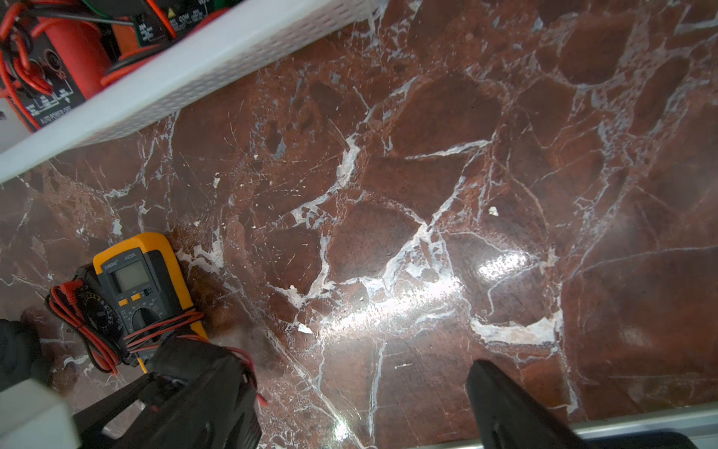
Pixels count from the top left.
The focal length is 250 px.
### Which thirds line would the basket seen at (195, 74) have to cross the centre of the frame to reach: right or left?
Right

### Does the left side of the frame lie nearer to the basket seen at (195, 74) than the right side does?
Yes

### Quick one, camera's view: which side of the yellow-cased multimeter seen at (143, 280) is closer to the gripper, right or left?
Right

